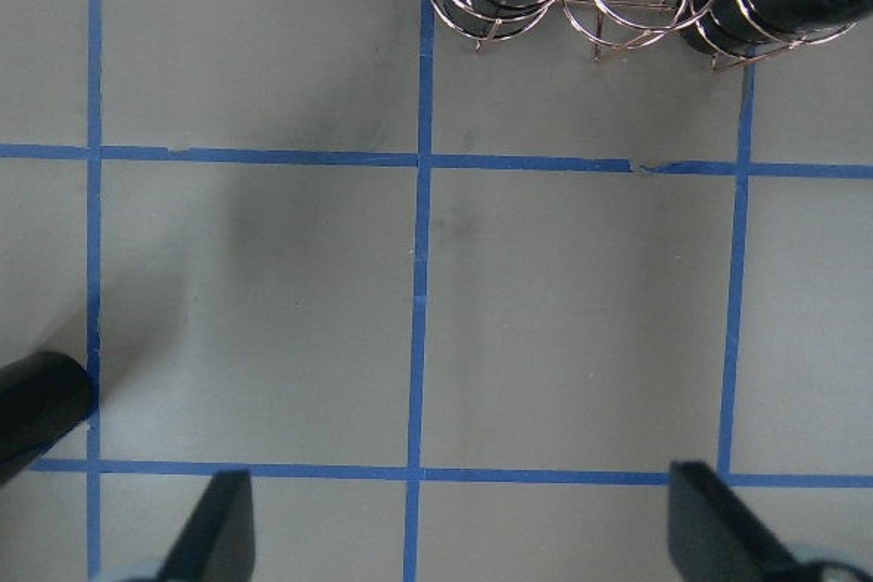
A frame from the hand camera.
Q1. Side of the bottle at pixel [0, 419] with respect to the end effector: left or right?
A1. left

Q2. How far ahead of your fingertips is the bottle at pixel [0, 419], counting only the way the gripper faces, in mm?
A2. about 242 millimetres

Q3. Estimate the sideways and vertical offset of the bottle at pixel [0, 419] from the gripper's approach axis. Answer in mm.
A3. 255 millimetres to the left; 79 millimetres down

